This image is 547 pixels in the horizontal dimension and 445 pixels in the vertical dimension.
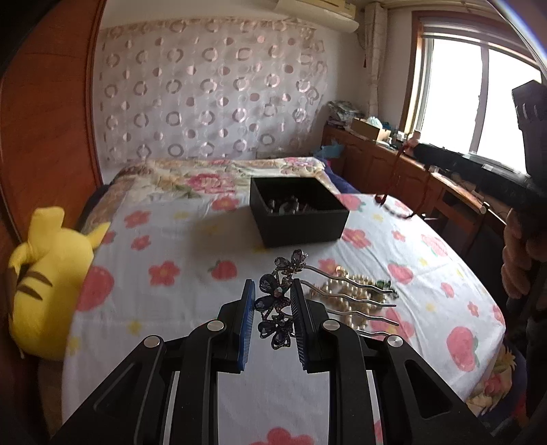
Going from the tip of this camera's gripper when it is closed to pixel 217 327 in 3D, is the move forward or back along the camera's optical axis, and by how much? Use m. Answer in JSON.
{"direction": "back", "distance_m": 0.056}

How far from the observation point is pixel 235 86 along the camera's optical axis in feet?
5.261

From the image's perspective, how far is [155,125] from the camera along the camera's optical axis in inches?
61.55

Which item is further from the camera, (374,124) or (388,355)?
(374,124)

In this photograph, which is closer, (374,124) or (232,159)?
(374,124)

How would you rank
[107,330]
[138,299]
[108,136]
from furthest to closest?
[108,136] → [138,299] → [107,330]

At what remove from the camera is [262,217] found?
297mm

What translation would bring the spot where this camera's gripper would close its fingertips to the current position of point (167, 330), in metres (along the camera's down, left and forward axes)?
(0.066, 0.109, 0.051)

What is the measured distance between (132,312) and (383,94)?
2.508 metres

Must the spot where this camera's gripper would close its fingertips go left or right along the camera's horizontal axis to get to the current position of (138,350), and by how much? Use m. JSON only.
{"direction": "left", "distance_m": 0.049}

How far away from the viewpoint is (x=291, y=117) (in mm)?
1942

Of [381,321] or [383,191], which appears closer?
[381,321]

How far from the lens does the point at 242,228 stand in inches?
13.10

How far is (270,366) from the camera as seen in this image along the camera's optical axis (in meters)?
0.168

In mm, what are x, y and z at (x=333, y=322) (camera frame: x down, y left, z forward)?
(37, -25, 79)

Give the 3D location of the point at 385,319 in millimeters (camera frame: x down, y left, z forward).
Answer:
(107, -138, 217)

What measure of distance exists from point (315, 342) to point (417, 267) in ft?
1.063

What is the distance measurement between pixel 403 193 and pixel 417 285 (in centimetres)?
137.0

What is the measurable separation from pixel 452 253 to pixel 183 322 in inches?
20.49

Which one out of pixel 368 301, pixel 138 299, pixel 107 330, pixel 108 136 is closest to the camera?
pixel 107 330

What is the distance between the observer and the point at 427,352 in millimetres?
174

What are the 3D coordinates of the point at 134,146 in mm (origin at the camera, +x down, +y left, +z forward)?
(-839, 1344, 1594)

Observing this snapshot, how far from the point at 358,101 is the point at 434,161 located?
2.451 metres

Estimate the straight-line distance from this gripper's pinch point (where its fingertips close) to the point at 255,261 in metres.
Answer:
0.150

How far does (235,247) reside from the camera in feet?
0.971

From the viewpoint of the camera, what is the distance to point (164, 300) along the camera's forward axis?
0.688 feet

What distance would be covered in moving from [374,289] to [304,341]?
0.706 ft
